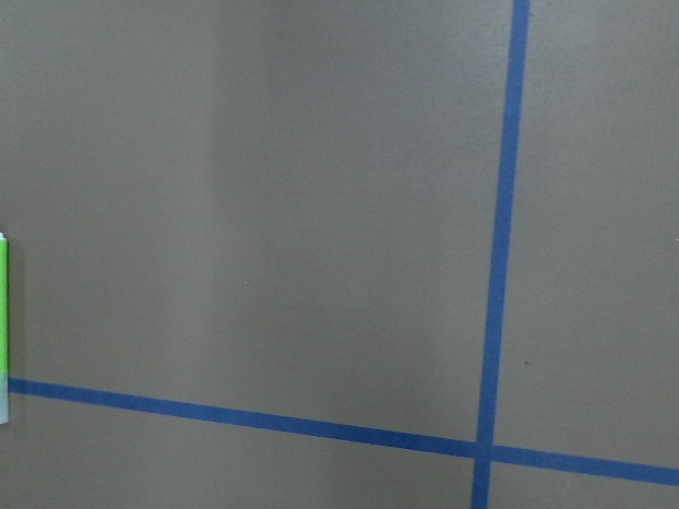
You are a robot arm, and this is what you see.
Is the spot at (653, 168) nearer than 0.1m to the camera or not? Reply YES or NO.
NO.
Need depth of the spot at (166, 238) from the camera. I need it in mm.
345mm.
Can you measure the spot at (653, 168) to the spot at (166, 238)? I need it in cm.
31.4cm.
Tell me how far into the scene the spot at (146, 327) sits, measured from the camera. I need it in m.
0.345m.
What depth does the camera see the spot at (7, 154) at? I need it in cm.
36.3cm.
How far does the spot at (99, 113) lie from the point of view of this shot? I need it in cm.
35.4cm.
